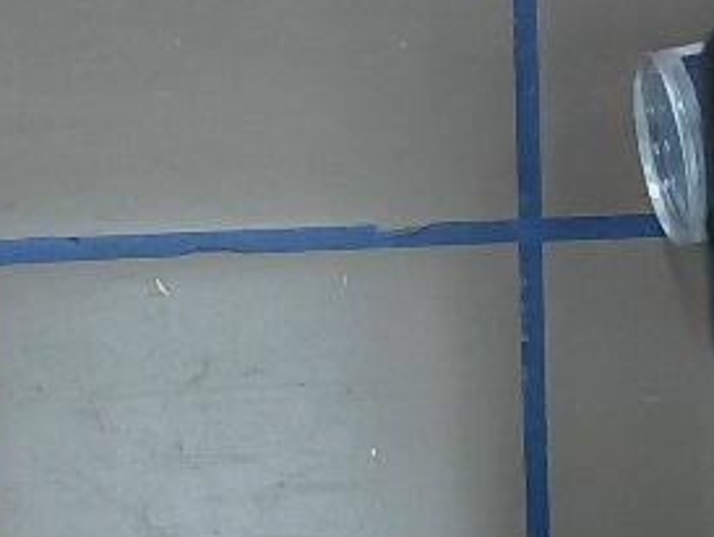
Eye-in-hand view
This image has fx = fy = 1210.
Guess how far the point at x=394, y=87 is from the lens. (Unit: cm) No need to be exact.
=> I'd estimate 51cm.
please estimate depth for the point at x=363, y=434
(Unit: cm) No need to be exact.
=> I'd estimate 51cm.
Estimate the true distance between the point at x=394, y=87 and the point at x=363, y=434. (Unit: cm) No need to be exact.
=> I get 15cm.
